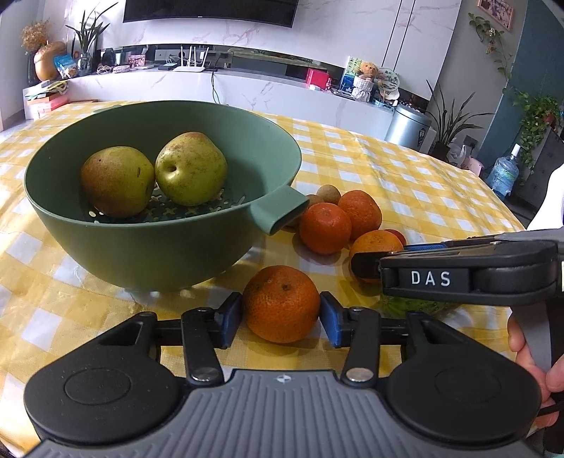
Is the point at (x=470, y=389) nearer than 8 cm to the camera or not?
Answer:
Yes
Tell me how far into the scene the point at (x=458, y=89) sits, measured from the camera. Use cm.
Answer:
159.2 cm
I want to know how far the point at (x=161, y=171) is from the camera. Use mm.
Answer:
193 mm
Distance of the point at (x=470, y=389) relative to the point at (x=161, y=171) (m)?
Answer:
0.226 m
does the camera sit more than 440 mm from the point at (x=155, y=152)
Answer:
No
